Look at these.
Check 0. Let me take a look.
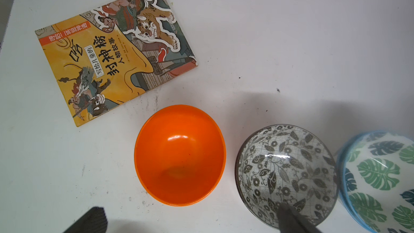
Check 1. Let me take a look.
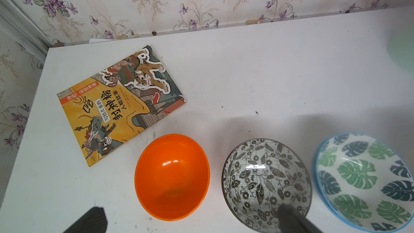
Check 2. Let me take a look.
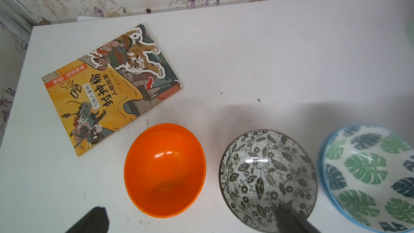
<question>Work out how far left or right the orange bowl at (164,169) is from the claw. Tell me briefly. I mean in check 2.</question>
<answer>About 0.042 meters left, I think.</answer>
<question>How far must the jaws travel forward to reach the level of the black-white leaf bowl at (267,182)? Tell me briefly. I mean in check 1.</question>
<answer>About 0.150 meters.</answer>
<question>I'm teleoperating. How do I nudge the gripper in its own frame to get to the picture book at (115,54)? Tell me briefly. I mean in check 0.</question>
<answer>0.135 meters left, 0.029 meters up and 0.266 meters forward to get there.</answer>
